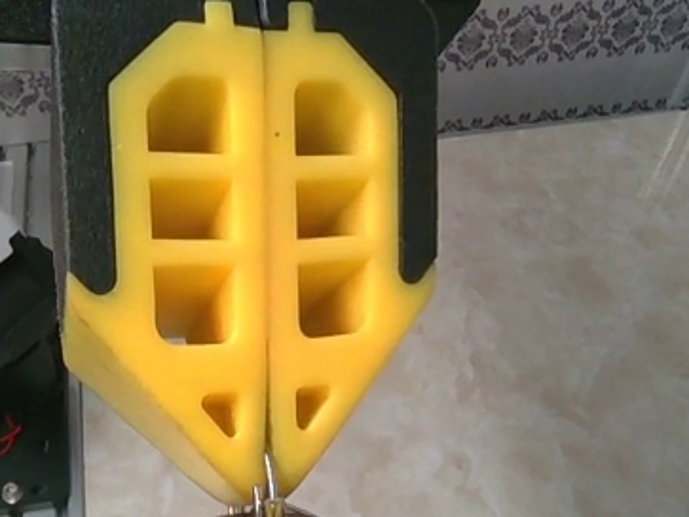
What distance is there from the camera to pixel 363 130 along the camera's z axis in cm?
10.7

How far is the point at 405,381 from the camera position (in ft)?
1.91

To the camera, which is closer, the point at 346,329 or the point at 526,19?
the point at 346,329

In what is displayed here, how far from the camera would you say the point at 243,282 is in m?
0.10

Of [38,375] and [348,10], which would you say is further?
[38,375]

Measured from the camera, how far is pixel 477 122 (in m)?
0.90

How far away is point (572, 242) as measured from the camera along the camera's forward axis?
70.7cm

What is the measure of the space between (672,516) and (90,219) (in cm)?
52.9

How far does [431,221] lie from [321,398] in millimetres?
30

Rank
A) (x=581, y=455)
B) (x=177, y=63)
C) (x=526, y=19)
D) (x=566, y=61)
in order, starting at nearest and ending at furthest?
1. (x=177, y=63)
2. (x=581, y=455)
3. (x=526, y=19)
4. (x=566, y=61)

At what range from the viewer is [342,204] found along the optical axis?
11.0 centimetres

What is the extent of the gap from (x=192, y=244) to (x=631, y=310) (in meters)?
0.62

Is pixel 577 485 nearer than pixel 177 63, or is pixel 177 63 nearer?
pixel 177 63

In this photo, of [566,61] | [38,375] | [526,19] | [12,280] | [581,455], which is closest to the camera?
[12,280]

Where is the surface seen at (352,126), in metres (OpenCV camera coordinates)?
(0.001, -0.019, 0.109)

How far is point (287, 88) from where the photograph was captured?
0.10 metres

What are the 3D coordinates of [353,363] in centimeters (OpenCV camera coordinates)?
(0.1, 1.5, 10.4)

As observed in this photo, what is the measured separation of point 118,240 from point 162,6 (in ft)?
0.10

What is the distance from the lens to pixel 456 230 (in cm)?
70.6

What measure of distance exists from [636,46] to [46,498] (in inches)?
30.52

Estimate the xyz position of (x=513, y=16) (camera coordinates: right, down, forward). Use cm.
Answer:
(17.4, -25.2, 81.0)

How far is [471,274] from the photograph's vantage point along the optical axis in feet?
2.19

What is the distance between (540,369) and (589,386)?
0.125 ft
